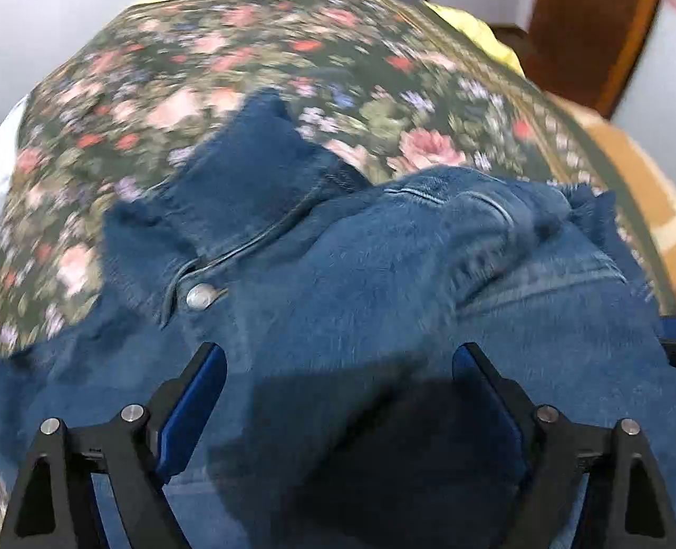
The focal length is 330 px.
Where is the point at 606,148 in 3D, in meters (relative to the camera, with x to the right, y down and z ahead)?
(0.238, -0.108, 0.195)

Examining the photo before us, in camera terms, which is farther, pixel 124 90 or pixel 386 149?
pixel 124 90

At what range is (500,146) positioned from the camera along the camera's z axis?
220mm

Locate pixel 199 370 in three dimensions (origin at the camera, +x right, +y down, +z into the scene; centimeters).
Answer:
(-4.3, 3.0, 9.2)

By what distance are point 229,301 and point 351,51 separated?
243mm

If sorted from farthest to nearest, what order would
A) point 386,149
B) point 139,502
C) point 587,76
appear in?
point 587,76 → point 386,149 → point 139,502

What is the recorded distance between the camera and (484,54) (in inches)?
11.56

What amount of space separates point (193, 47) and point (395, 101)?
394 mm

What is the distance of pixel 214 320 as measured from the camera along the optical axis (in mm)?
201

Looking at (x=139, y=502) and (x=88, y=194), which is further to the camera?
(x=88, y=194)

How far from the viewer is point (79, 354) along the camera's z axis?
18.9 cm

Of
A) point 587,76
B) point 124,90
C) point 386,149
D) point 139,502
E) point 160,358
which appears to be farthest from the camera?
point 587,76

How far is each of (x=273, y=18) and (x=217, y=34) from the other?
0.348ft

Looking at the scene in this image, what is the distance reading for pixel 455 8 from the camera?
4.112 ft

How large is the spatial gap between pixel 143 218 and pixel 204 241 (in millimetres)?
62

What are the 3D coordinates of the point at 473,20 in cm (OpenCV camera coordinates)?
(20.7, -38.3, 34.5)

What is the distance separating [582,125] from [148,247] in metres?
0.381

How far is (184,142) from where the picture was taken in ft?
0.783

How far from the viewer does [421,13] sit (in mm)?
348

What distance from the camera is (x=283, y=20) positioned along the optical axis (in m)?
0.309

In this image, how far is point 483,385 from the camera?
3.42 inches

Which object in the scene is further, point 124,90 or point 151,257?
point 124,90
